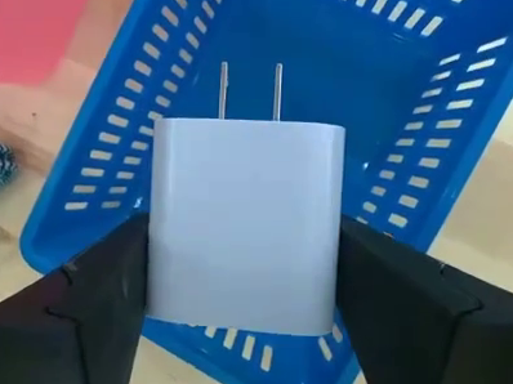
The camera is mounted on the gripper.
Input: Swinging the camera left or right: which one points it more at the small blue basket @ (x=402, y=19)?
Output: right
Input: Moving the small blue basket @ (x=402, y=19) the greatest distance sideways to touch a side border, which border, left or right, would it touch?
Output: left
